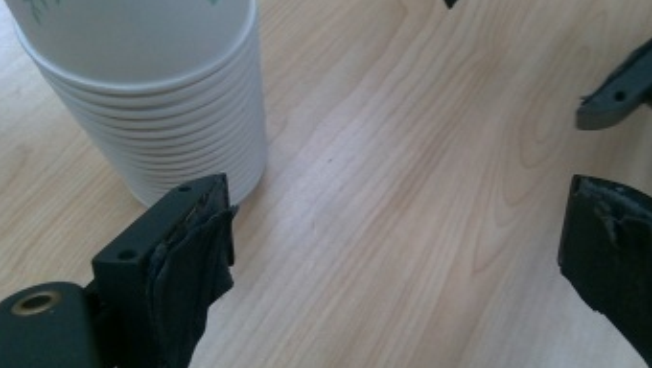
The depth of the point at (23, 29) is five inches.
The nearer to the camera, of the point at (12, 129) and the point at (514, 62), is the point at (12, 129).
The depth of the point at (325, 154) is nine inches.
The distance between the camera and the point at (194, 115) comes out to six inches.
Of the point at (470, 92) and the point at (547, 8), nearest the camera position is the point at (470, 92).
